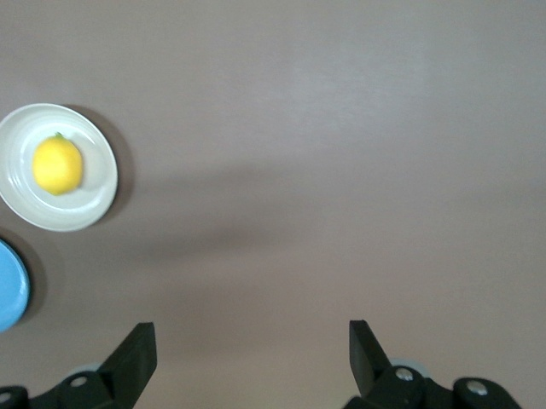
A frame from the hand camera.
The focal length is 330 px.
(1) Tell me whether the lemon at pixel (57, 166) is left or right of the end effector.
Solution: left
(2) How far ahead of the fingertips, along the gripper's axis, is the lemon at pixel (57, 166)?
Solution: 32.2 centimeters
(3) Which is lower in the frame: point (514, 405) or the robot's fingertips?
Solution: point (514, 405)
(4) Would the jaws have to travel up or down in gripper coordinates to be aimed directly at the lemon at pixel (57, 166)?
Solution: up
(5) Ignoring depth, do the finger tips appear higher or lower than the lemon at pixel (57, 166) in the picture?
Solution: lower
